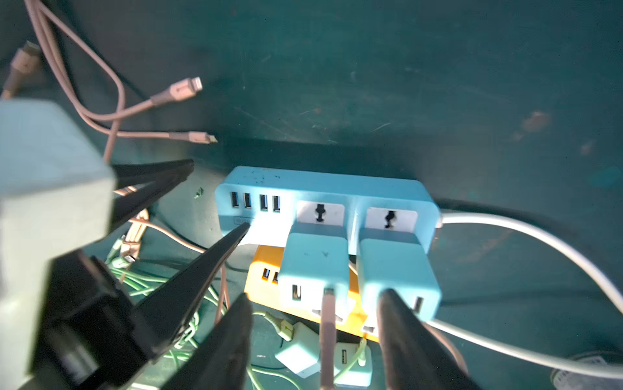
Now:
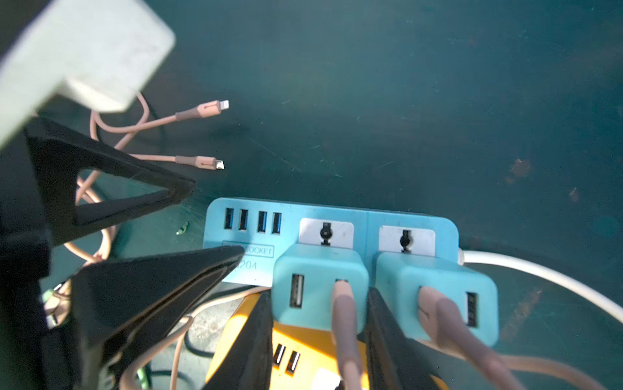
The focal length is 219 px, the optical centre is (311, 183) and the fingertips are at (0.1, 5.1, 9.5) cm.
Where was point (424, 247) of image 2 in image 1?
[405, 224]
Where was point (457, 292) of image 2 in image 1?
[410, 295]
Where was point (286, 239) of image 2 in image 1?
[286, 216]
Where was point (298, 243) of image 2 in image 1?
[296, 224]
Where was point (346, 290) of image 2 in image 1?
[330, 301]
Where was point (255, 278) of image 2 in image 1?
[264, 240]
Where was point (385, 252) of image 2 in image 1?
[367, 238]
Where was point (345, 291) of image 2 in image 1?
[329, 302]
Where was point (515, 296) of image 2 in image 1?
[486, 235]
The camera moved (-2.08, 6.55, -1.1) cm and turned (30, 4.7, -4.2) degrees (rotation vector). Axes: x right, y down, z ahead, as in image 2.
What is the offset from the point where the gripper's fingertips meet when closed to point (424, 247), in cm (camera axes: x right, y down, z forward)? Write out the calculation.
In image 1: (405, 224)
Lens distortion: small
Without the rotation = (405, 224) rotated by (-30, -4.7, 4.2) degrees = (399, 375)
Disparity in y = 375 - 247 = 128 px
Pixels from centre = 375 - 183 = 192 px
Depth = (focal length * move down - pixels from centre * move ahead) / disparity = (219 * 6.55 - 192 * (-1.1)) / 128 = (1434.45 - (-211.2)) / 128 = 1645.65 / 128 = 12.9 cm
Right of the camera ~ 6.7 cm
Down from the camera ~ 3.5 cm
From the fingertips = (right, down, depth) - fingertips = (6.7, 3.5, 12.9) - (0.1, 5.1, 9.5) = (6.6, -1.6, 3.4) cm
Is that point where the fingertips would close? no
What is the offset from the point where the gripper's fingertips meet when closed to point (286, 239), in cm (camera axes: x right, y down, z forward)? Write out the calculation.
In image 1: (286, 216)
Lens distortion: small
Without the rotation = (286, 216) rotated by (-30, -4.7, 4.2) degrees = (250, 356)
Disparity in y = 356 - 239 = 117 px
Pixels from centre = 356 - 183 = 173 px
Depth = (focal length * move down - pixels from centre * move ahead) / disparity = (219 * 6.55 - 173 * (-1.1)) / 117 = (1434.45 - (-190.3)) / 117 = 1624.75 / 117 = 13.9 cm
Right of the camera ~ -1.6 cm
Down from the camera ~ 3.3 cm
From the fingertips = (right, down, depth) - fingertips = (-1.6, 3.3, 13.9) - (0.1, 5.1, 9.5) = (-1.7, -1.8, 4.4) cm
Is that point where the fingertips would close? no
